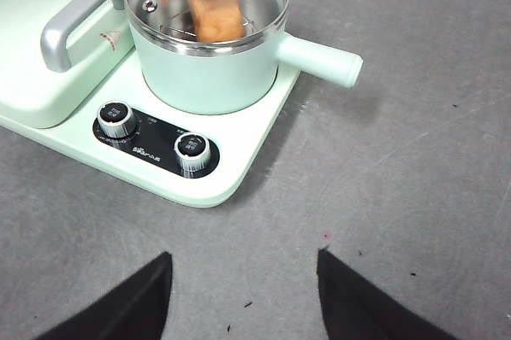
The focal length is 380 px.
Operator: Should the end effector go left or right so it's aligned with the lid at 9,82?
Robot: left
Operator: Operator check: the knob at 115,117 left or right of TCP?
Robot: left
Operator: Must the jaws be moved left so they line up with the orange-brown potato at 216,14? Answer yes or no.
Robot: yes
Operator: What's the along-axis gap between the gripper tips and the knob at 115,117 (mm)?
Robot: around 260 mm
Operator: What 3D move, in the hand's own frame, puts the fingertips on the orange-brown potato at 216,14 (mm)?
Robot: left: 26 mm, up: 78 mm and forward: 288 mm
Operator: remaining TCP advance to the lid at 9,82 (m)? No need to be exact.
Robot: around 0.27 m
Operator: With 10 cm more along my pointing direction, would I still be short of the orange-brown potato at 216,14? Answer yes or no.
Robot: yes
